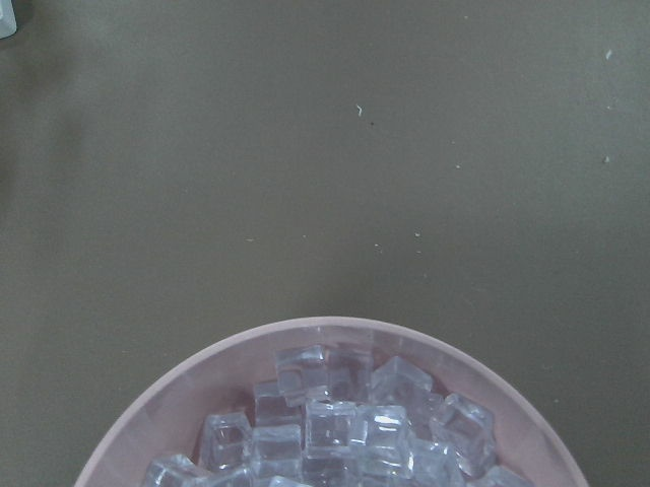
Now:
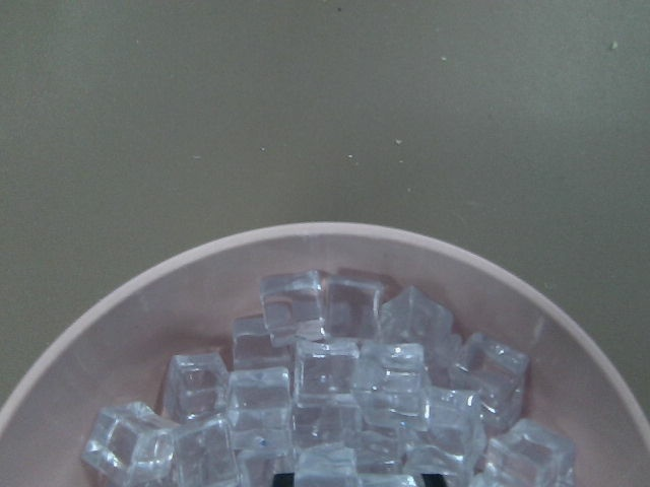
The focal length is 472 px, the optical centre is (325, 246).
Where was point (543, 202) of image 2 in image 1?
[541, 292]
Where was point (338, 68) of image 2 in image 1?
[369, 172]
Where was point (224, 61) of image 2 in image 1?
[276, 163]
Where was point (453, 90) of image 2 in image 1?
[465, 193]
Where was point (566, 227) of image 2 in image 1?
[561, 315]
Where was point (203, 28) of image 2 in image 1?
[261, 136]
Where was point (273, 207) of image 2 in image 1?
[310, 285]
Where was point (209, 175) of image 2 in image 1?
[259, 256]
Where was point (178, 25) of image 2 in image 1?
[240, 133]
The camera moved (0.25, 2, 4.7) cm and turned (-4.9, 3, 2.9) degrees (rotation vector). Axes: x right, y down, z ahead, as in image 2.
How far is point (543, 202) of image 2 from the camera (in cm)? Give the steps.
Match in image 1: (541, 292)
Lens distortion: small
With the camera's turn undone = (541, 292) rotated by (4.9, -3, -2.9) degrees = (512, 241)
Disparity in y = 241 - 202 = 39 px
Pixels from centre = 241 - 246 = -5 px
Depth = (focal length * move down - pixels from centre * move ahead) / disparity = (472 * 2 - (-5) * 4.7) / 39 = (944 - (-23.5)) / 39 = 967.5 / 39 = 24.8 cm
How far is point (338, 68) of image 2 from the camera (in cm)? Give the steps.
Match in image 1: (369, 172)
Lens distortion: small
With the camera's turn undone = (369, 172) rotated by (4.9, -3, -2.9) degrees = (340, 129)
Disparity in y = 129 - 68 = 61 px
Pixels from centre = 129 - 246 = -117 px
Depth = (focal length * move down - pixels from centre * move ahead) / disparity = (472 * 2 - (-117) * 4.7) / 61 = (944 - (-549.9)) / 61 = 1493.9 / 61 = 24.5 cm
